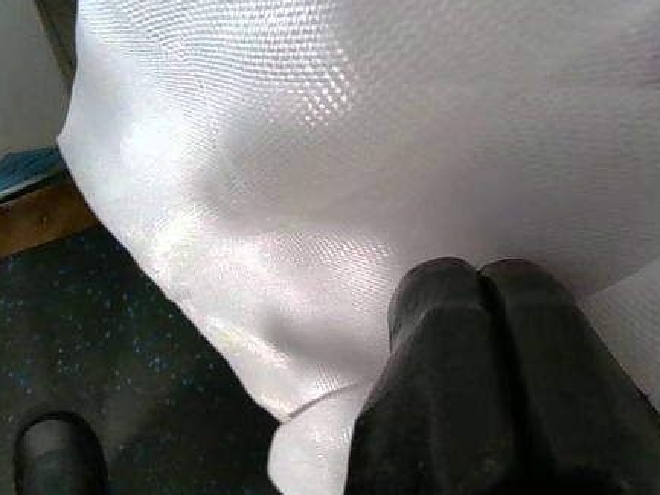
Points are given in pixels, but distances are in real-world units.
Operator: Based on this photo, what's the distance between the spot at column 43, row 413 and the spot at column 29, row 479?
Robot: 60mm
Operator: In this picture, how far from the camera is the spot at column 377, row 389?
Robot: 65mm
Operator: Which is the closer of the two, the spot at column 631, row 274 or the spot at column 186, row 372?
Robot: The spot at column 631, row 274
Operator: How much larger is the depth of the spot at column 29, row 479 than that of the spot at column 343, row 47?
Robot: 483mm
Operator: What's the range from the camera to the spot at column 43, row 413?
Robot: 589mm
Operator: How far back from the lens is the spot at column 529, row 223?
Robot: 87mm
